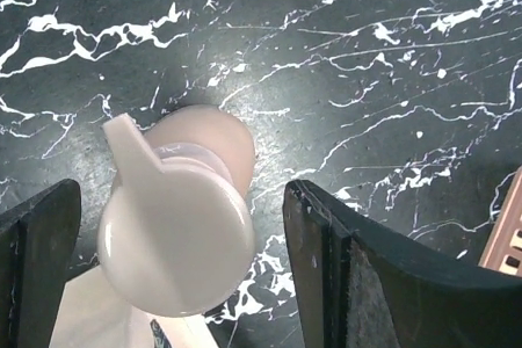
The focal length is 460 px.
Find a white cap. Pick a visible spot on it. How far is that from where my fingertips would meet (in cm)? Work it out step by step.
Where the fingertips would meet: at (182, 186), depth ≈ 14.9 cm
White cap: at (176, 238), depth ≈ 13.6 cm
Ahead = object depth - fingertip depth = 13.6 - 14.9 = -1.3 cm
Right of the fingertips ≈ -0.1 cm
Down from the fingertips ≈ 1.4 cm
Straight-line distance = sqrt(ahead^2 + right^2 + down^2) = sqrt((-1.3)^2 + (-0.1)^2 + 1.4^2) = 1.9 cm
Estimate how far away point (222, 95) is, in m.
0.339
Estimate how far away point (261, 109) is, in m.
0.341
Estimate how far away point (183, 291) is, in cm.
13.8
